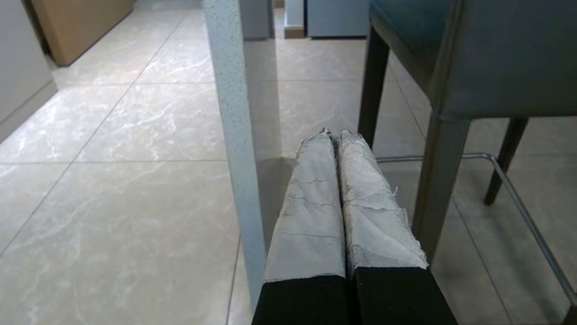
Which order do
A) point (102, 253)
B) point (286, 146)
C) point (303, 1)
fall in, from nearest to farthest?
point (102, 253) → point (286, 146) → point (303, 1)

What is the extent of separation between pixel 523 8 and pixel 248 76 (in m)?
0.306

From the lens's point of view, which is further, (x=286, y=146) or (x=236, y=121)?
(x=286, y=146)

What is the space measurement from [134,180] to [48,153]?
1.230 feet

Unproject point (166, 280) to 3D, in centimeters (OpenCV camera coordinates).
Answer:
(-28.3, 27.3, 90.7)

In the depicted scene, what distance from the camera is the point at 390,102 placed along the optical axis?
62.09 inches

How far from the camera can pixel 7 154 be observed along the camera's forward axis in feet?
4.370

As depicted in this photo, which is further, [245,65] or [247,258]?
[247,258]

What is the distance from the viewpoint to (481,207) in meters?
1.082

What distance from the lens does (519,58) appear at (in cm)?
40.8

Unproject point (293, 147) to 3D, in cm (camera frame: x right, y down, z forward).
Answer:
(1.7, -5.3, 134.6)

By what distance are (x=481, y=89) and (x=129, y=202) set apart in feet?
3.229

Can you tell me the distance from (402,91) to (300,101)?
0.443 meters

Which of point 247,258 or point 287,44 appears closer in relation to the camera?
point 247,258

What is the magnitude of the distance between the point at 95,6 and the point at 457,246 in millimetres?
2231

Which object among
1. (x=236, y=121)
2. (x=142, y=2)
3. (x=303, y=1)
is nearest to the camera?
(x=236, y=121)

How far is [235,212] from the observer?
1090 millimetres

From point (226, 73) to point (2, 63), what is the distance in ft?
4.409

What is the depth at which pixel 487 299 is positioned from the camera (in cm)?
85.1

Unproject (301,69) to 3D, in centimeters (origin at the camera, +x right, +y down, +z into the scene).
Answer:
(6.3, -43.8, 184.3)

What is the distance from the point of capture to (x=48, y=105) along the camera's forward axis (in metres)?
1.612

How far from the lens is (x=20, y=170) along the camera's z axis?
1262 mm

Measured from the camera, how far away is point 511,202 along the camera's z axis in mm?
1095
